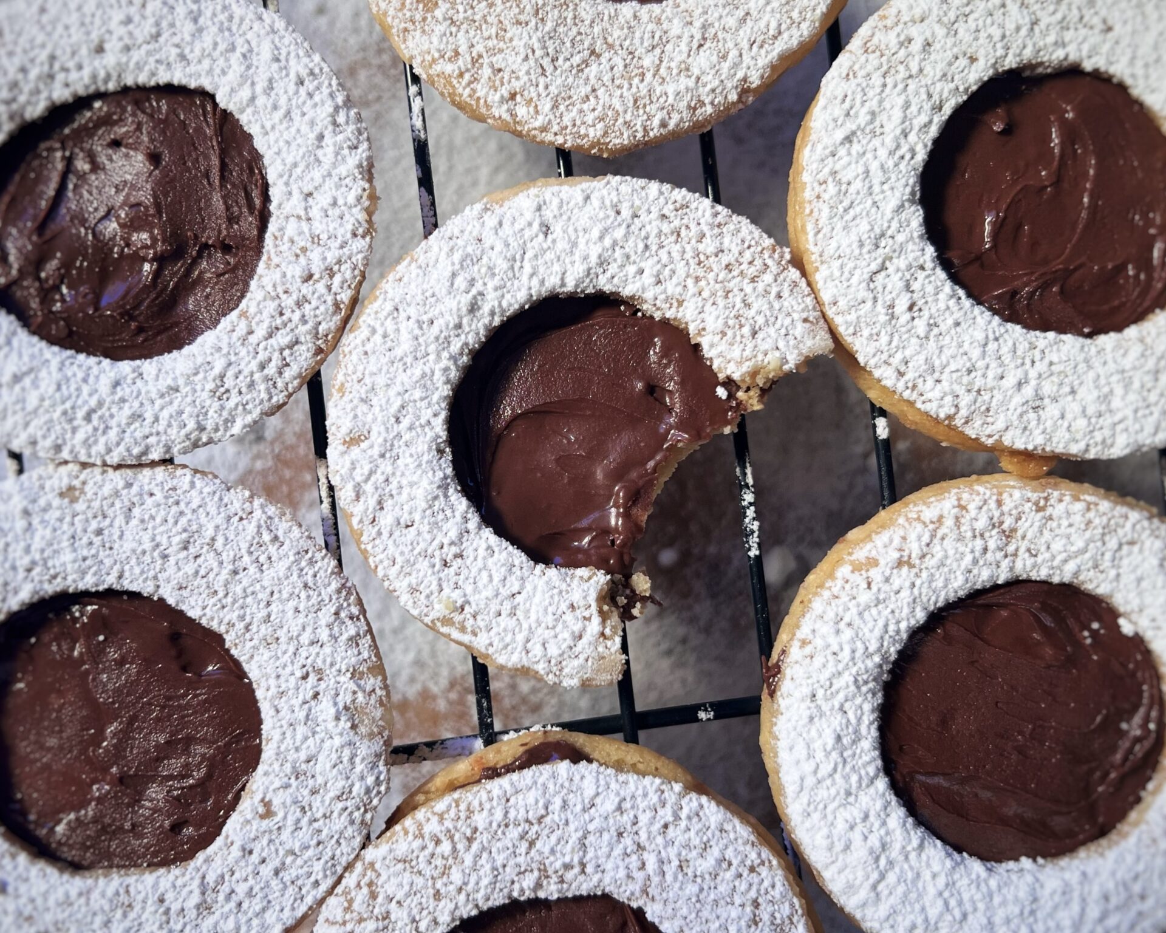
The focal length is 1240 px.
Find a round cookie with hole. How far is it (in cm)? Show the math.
Pixel: (553, 405)
Endpoints: (406, 608), (699, 198)
Size in pixels = √((699 - 406)² + (608 - 198)²) = 504 px
Real size ≈ 6.5 cm
Distance from the camera = focal length · real size / size in pixels = 1240 · 6.5 / 504 = 16.0 cm
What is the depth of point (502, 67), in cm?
16.2
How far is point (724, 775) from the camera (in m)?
0.207
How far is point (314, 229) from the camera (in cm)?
16.1
